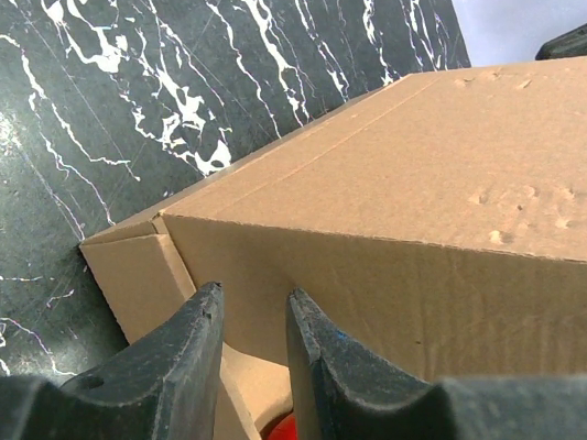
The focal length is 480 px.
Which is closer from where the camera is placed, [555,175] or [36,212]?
[555,175]

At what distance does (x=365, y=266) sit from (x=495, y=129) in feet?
0.342

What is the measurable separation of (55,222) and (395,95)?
0.667ft

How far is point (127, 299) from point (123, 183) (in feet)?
0.203

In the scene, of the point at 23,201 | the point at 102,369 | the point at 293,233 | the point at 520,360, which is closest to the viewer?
the point at 102,369

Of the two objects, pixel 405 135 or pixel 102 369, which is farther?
pixel 405 135

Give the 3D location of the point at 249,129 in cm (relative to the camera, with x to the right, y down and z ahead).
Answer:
(-2.8, -5.7, 30.4)

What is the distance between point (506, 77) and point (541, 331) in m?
0.207

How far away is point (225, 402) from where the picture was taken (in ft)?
0.615

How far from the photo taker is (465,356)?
0.427 ft

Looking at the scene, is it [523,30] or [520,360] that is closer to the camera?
[520,360]

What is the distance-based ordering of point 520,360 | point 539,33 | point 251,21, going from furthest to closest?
point 539,33 → point 251,21 → point 520,360

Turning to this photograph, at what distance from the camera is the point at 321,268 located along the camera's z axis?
5.70 inches

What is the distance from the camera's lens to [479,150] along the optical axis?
18.2cm

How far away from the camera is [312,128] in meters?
0.261

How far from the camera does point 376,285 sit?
0.137 meters

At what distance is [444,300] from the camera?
0.128 meters

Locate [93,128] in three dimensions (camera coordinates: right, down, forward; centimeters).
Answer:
(-9.5, -4.3, 22.0)

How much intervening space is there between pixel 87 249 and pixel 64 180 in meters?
0.033

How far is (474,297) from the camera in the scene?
12.3 cm

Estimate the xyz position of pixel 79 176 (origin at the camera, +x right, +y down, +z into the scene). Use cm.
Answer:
(-9.8, -2.0, 21.2)

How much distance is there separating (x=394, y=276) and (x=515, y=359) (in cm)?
3.6

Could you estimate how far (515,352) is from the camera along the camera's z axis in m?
0.122
